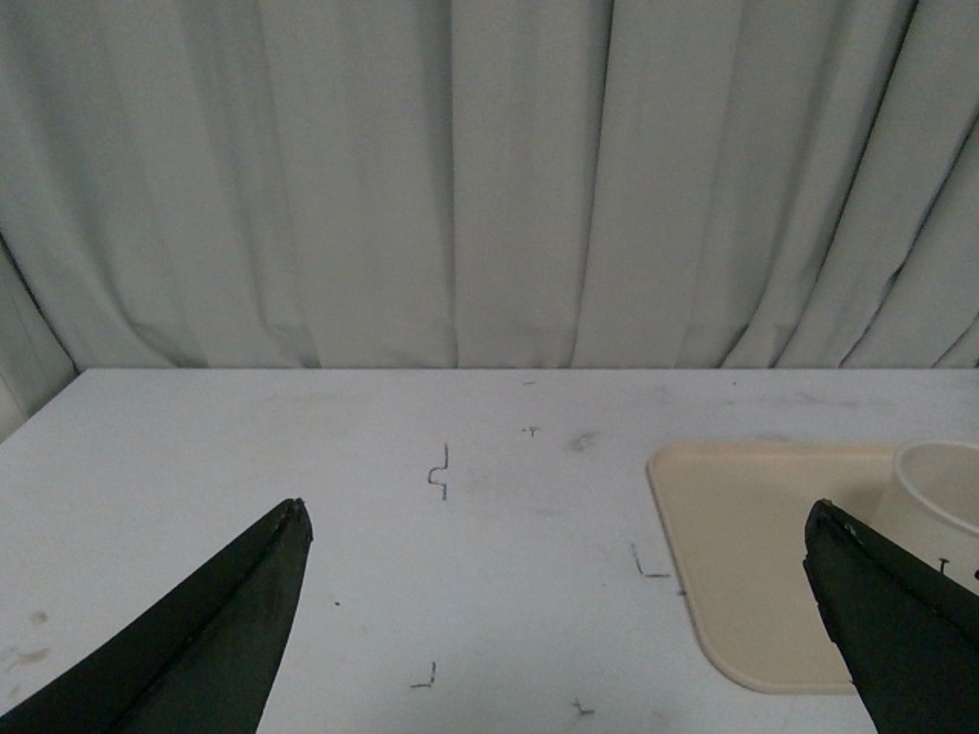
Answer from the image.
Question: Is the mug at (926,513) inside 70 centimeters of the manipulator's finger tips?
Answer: Yes.

